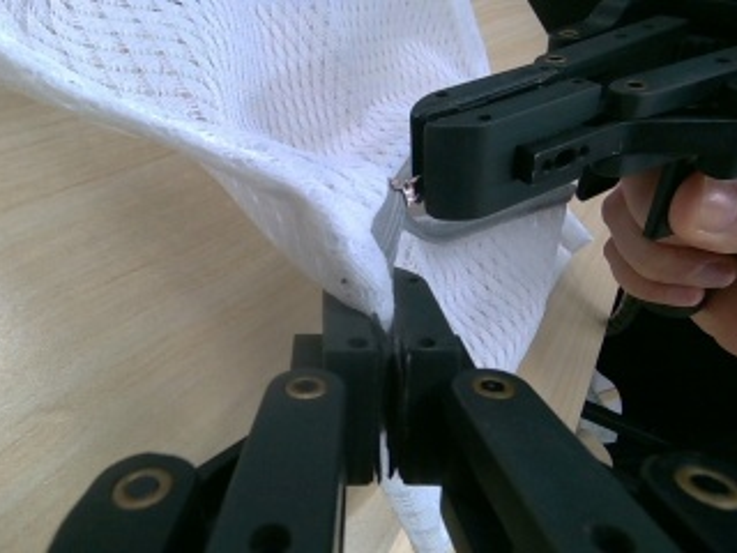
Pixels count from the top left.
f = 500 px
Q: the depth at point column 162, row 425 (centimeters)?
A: approximately 11.6 centimeters
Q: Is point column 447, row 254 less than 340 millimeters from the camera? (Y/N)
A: Y
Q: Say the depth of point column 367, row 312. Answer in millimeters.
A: approximately 94 millimeters
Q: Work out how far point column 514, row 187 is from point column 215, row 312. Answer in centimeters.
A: approximately 8.4 centimeters
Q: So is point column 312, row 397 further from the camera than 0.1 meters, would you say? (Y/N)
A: N
